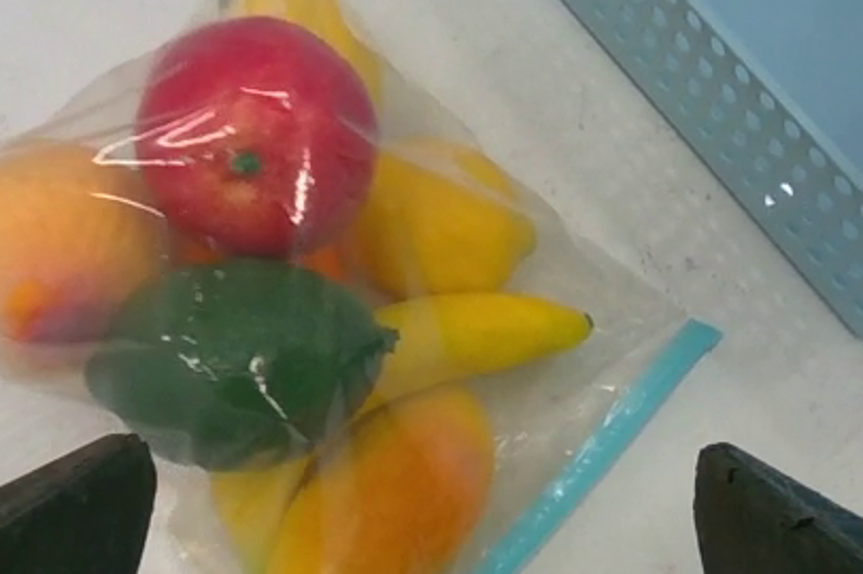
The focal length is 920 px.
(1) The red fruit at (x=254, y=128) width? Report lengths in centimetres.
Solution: Best guess: 7.1 cm.
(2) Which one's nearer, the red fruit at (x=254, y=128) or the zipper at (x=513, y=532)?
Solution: The red fruit, it seems.
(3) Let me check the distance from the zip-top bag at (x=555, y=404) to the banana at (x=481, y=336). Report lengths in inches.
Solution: Somewhere around 2.8 in.
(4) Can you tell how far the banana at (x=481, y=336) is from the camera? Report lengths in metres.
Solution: The camera is 0.343 m from the banana at (x=481, y=336).
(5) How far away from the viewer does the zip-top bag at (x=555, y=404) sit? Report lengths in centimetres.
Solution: The depth is 39.8 cm.
